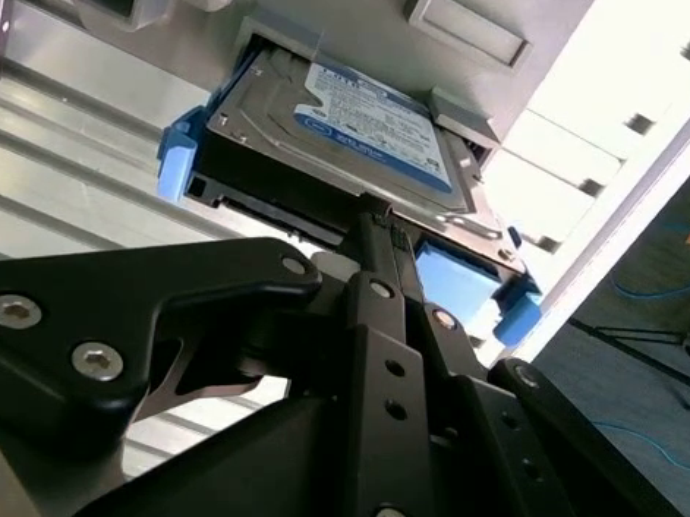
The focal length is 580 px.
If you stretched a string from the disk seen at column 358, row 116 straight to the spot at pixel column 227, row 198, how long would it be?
0.075 m
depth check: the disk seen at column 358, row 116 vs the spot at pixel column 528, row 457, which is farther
the disk seen at column 358, row 116
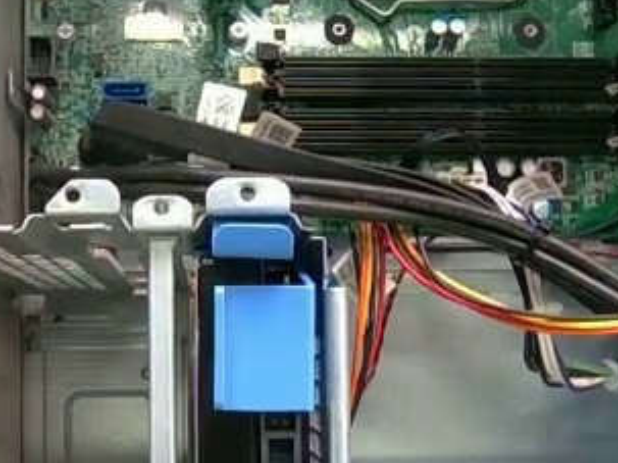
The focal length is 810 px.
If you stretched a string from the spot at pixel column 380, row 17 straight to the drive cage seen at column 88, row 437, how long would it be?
0.198 m
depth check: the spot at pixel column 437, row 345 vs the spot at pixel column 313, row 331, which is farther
the spot at pixel column 437, row 345
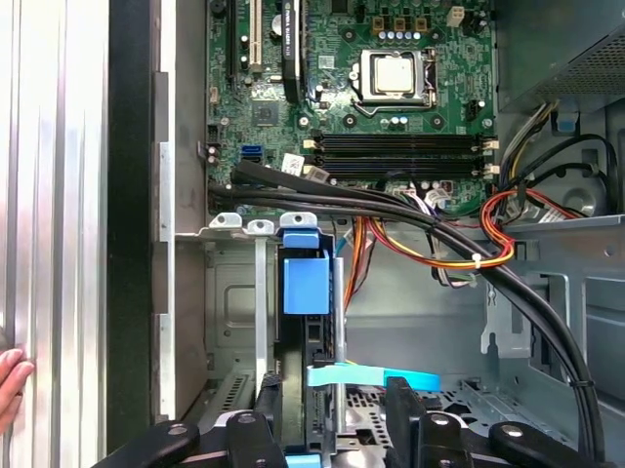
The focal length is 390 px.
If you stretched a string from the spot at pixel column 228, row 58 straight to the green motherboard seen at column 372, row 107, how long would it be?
0.127 m
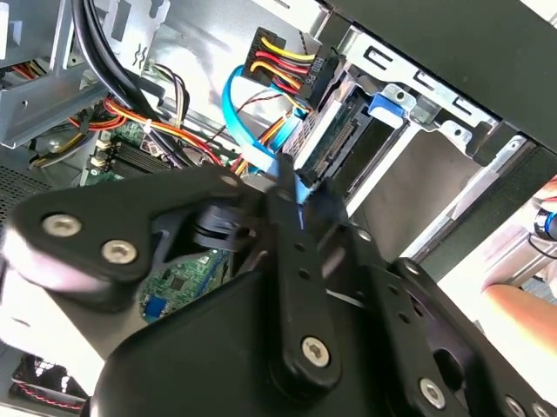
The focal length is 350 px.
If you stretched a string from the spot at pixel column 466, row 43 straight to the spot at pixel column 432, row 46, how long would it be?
0.013 m
